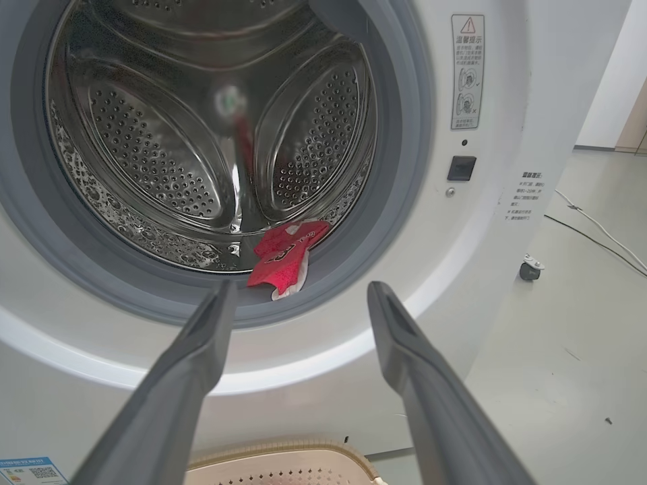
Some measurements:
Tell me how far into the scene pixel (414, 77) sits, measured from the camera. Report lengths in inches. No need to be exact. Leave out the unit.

10

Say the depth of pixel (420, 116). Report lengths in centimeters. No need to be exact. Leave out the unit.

26

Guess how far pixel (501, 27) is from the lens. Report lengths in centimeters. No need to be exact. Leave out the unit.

24

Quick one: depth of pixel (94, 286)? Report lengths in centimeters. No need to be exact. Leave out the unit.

27

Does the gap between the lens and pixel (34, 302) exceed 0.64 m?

No.

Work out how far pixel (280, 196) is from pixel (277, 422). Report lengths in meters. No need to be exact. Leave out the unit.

0.40

